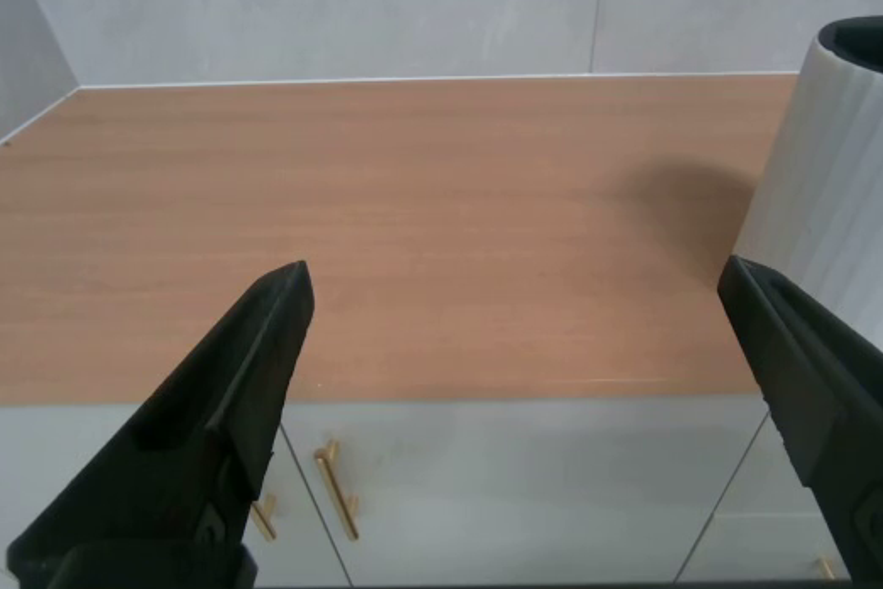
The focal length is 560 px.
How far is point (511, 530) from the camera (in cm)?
59.2
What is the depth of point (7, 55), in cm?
72.3
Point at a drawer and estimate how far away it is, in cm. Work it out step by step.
Position in the image: (553, 491)
Edge pixels: (315, 496), (722, 488)
Size in the image = √((722 - 315)² + (496 - 488)²) = 407 px
Physical size ≈ 39.4 cm
Depth = focal length × physical size / size in the image = 560 × 39.4 / 407 = 54.2 cm
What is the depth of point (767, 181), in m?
0.414
